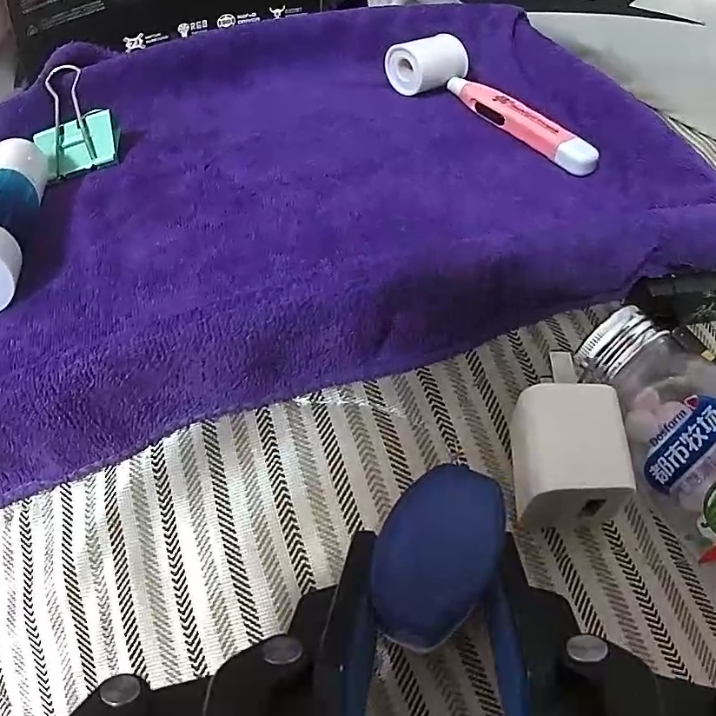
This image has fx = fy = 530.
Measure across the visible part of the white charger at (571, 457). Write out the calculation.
Physical size ~ 4.5 cm
Edges: (562, 352), (577, 522)
Size in pixels = sqrt((577 - 562)**2 + (522 - 352)**2) = 171 px
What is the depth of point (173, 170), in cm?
19.0
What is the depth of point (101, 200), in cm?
17.9
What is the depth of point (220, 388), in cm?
12.8
